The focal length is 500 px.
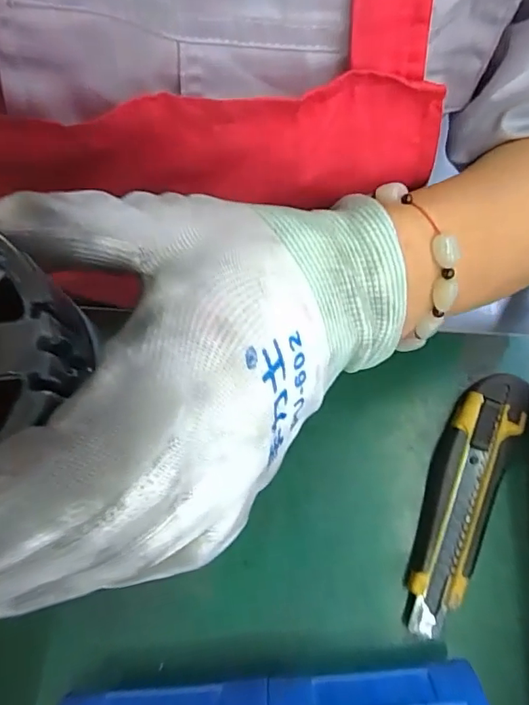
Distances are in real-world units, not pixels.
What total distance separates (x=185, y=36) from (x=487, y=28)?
0.357 ft

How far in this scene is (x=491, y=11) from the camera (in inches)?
6.92

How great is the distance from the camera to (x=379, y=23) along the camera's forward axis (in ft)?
0.502

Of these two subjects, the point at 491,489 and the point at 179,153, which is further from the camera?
the point at 491,489

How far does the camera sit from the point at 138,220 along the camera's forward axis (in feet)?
0.461

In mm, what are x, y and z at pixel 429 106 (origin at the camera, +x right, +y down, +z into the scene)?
(55, -82, 167)

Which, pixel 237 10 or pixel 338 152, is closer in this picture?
pixel 237 10

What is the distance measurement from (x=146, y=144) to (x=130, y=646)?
281mm

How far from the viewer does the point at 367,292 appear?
160 millimetres

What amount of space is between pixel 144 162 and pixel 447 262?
0.369 feet

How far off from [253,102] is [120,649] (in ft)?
0.994

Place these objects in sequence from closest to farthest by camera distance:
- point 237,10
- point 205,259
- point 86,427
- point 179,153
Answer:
point 86,427, point 205,259, point 237,10, point 179,153

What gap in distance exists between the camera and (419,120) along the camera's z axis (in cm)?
17.1

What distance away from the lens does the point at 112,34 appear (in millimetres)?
172

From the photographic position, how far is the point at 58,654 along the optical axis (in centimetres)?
29.2

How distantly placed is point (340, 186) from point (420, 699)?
24.5cm

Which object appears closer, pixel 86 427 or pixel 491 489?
pixel 86 427

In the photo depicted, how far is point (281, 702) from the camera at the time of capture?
0.822 feet

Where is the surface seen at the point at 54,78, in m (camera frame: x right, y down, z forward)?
(-0.076, -0.100, 0.184)

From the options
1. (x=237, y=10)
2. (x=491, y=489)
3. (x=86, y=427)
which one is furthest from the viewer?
(x=491, y=489)

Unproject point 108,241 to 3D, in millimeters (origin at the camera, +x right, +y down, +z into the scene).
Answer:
(-42, -30, 137)

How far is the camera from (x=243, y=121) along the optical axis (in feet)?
0.546

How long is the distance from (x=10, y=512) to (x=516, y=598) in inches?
11.88
